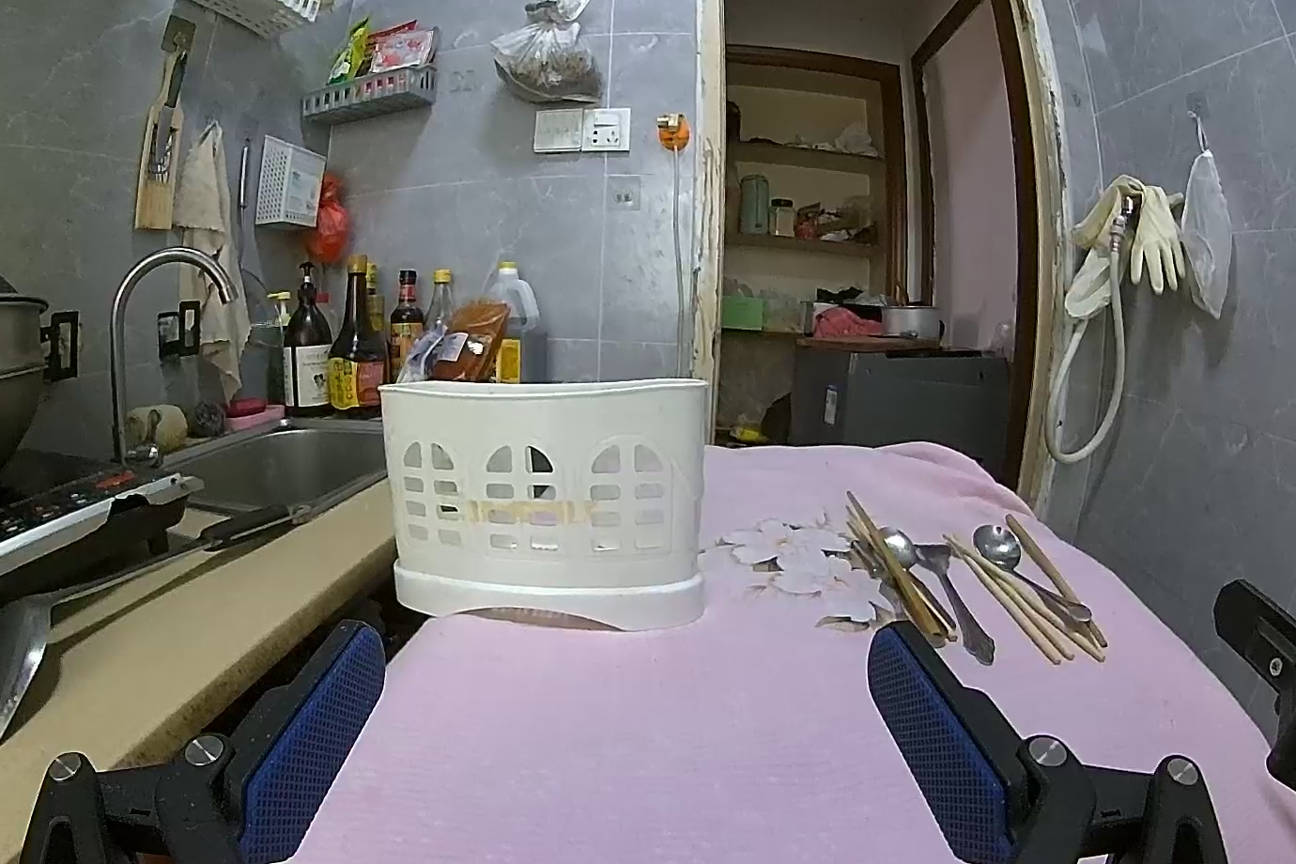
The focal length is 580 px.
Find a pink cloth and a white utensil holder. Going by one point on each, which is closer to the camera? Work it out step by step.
Pink cloth: pixel (618, 815), depth ≈ 17.3 cm
White utensil holder: pixel (547, 501), depth ≈ 29.3 cm
Compare the depths: 17.3 < 29.3
Closer: pink cloth
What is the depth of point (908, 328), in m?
1.547
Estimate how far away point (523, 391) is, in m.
0.292
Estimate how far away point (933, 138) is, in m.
1.673
